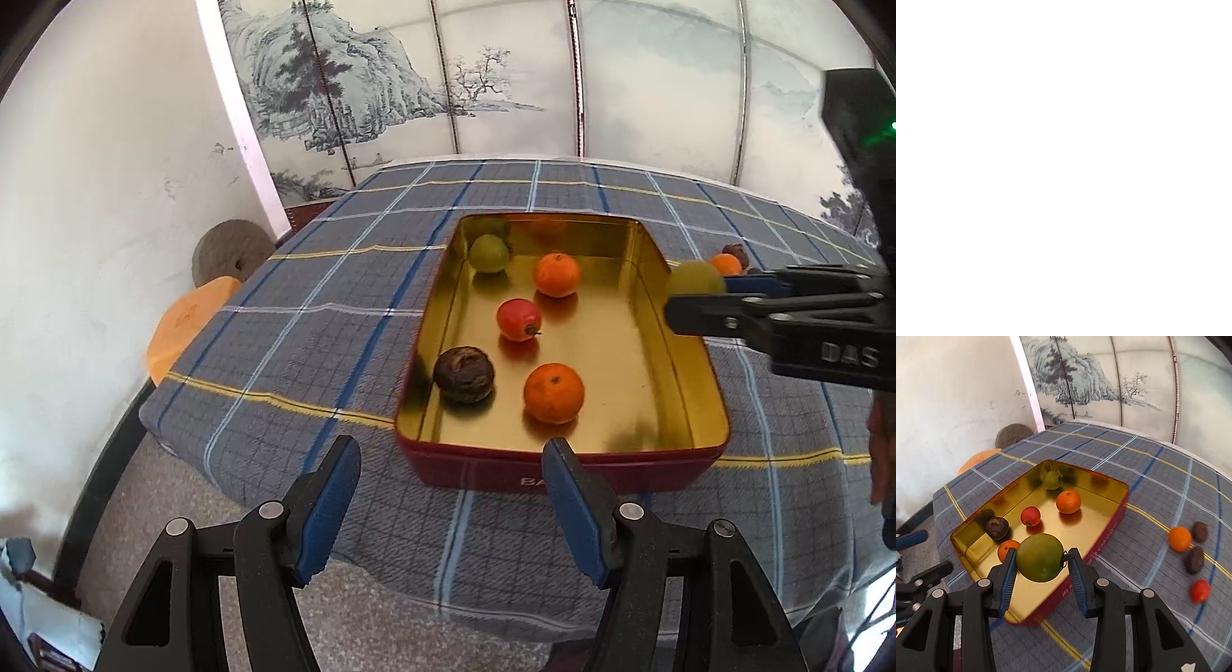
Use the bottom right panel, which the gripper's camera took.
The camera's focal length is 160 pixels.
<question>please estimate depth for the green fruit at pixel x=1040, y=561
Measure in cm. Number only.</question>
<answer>9.8</answer>
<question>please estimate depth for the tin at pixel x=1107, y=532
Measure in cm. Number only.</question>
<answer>18.5</answer>
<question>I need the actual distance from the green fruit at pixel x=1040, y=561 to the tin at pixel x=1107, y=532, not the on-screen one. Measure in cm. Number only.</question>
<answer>12.1</answer>
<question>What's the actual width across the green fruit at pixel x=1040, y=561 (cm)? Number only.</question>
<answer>3.0</answer>
